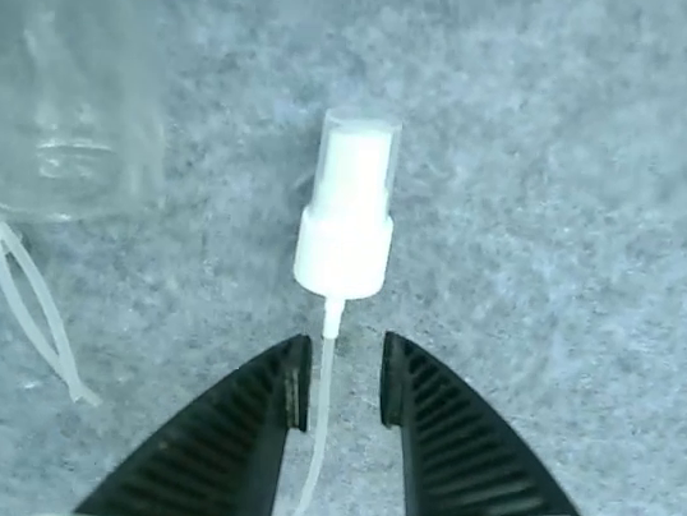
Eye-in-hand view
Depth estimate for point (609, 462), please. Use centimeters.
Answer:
About 18.4 centimeters from the camera.
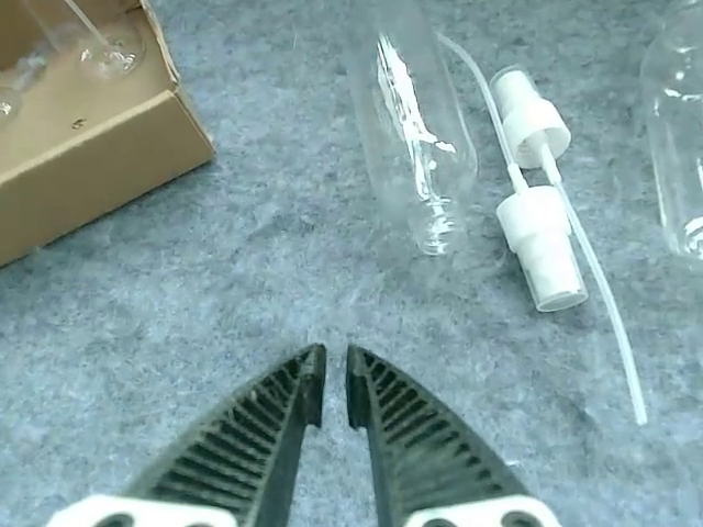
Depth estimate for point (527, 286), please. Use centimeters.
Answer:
About 18.2 centimeters from the camera.
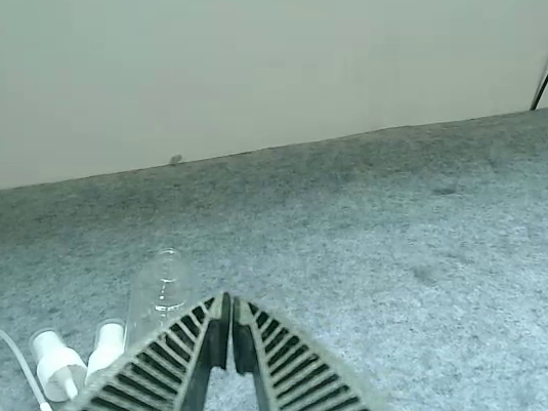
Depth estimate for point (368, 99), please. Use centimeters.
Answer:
About 46.7 centimeters from the camera.
